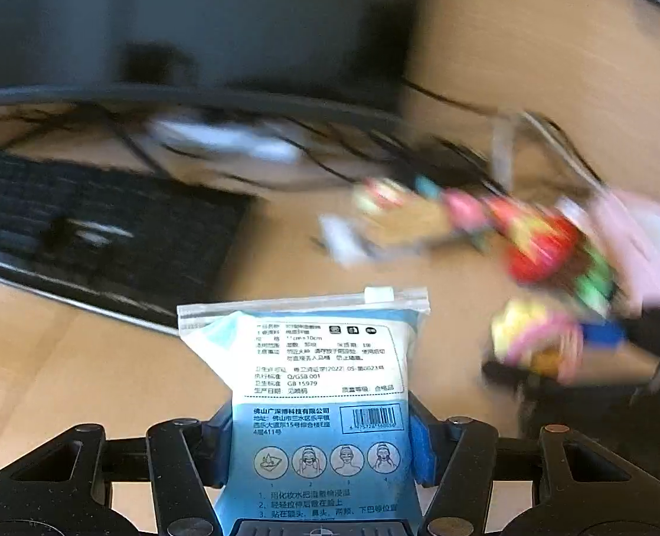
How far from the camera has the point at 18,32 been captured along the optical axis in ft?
1.102

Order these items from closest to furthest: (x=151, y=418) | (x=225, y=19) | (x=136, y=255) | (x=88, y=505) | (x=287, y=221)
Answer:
(x=88, y=505), (x=151, y=418), (x=136, y=255), (x=225, y=19), (x=287, y=221)

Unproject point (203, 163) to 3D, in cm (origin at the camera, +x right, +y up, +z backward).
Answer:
(-14.0, 11.7, -46.9)

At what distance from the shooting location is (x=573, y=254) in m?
0.351

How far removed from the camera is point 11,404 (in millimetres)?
227

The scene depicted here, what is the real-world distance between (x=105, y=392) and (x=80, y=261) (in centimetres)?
10.0

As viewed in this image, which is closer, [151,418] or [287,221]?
[151,418]

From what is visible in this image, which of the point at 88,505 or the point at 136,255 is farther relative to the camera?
the point at 136,255

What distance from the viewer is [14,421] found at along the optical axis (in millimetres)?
219

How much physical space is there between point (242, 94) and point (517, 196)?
0.360 m

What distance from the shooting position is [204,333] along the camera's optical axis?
0.131m

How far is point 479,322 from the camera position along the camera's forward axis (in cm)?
34.8

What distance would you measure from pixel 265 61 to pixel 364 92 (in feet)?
0.292

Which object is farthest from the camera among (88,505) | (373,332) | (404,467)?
(373,332)

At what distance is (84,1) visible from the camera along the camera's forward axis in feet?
1.065

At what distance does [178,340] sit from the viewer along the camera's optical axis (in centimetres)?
28.9

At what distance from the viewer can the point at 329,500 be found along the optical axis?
10.0cm

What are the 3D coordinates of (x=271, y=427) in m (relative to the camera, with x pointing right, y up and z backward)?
(-0.015, -0.041, -0.108)

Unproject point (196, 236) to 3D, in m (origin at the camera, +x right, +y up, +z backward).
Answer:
(-0.099, 0.024, -0.316)

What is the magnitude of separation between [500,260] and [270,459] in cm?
36.9

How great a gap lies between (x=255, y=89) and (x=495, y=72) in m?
0.292

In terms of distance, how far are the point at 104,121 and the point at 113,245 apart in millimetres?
313

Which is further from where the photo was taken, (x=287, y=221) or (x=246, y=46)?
(x=287, y=221)
